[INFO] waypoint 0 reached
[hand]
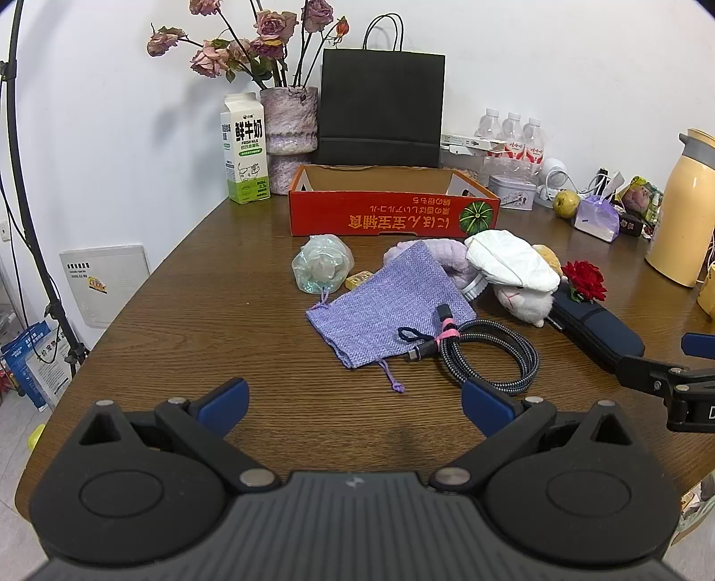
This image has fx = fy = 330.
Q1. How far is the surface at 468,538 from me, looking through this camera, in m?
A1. about 0.041 m

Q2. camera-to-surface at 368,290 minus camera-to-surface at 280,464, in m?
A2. about 0.145 m

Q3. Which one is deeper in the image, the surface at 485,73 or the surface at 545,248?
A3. the surface at 485,73

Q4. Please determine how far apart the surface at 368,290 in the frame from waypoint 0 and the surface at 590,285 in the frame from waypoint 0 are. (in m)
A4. about 0.239 m

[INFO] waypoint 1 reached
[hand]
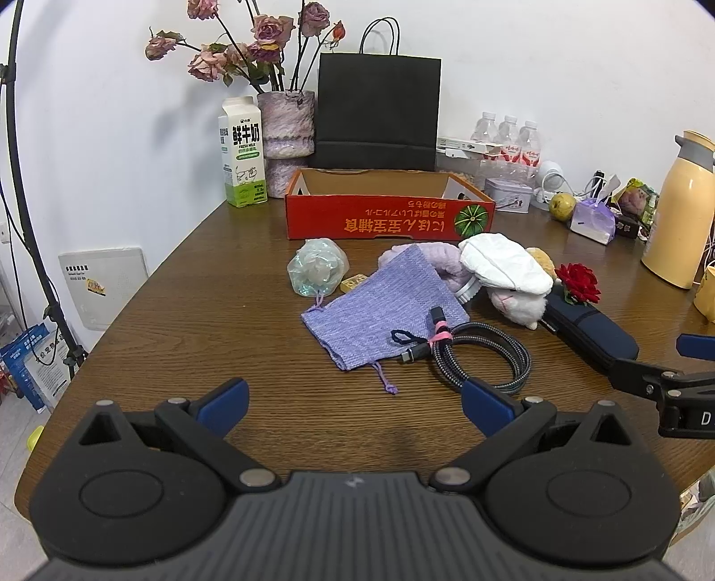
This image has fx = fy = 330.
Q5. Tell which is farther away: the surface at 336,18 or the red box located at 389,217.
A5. the surface at 336,18

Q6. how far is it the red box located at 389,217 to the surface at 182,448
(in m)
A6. about 0.451 m

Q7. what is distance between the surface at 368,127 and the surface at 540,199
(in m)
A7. about 0.484 m

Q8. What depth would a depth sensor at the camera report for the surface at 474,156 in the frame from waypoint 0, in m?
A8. about 0.650 m

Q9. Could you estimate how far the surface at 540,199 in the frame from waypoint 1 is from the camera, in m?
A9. about 0.748 m

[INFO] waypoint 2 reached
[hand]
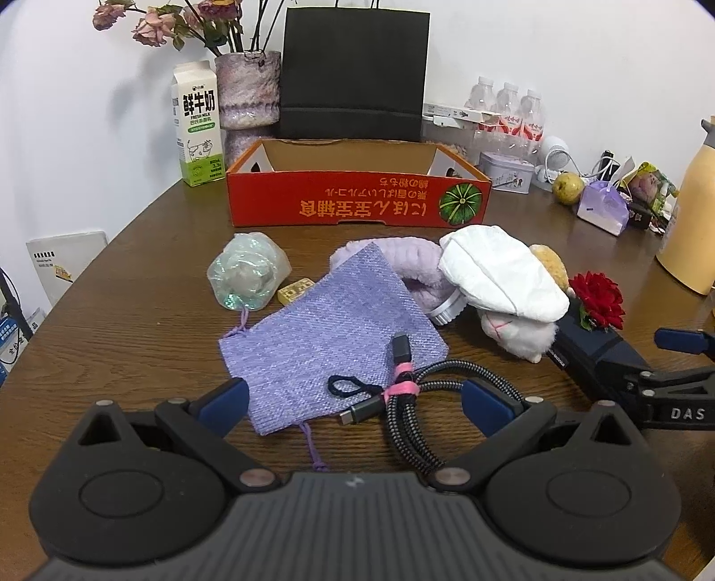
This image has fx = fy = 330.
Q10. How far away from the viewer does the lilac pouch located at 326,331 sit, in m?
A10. about 0.238 m

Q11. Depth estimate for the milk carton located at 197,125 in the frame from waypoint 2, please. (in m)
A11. about 0.473 m

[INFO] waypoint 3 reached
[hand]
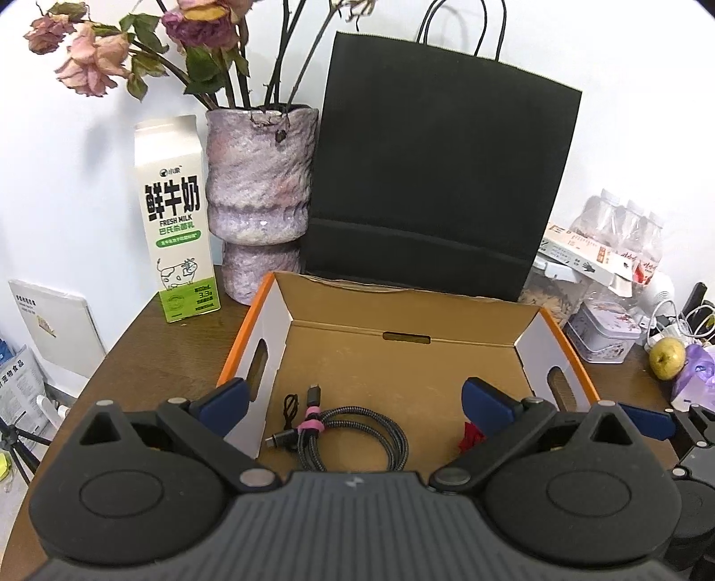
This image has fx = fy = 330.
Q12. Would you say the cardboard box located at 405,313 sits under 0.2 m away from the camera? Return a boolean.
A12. false

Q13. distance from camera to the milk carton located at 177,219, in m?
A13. about 0.304 m

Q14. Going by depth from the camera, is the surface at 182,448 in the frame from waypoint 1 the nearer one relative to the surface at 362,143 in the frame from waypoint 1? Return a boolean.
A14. true

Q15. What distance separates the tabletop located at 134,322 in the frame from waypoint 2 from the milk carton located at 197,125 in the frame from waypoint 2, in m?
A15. about 0.399 m

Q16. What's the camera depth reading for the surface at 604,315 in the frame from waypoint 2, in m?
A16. about 0.210 m

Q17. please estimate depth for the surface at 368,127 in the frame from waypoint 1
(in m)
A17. about 0.623 m

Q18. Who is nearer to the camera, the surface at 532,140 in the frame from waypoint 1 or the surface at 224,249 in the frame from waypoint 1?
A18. the surface at 224,249 in the frame from waypoint 1

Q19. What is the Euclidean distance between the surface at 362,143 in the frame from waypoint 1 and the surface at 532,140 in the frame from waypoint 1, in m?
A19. about 0.448 m

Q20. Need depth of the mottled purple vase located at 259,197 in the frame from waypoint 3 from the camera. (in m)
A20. about 0.314 m

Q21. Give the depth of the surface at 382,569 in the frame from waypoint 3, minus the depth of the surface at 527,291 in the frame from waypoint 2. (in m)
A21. -0.171 m

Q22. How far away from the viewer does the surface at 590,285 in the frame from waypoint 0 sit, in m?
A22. about 0.288 m

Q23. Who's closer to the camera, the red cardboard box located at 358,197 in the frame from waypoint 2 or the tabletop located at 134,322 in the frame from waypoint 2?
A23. the tabletop

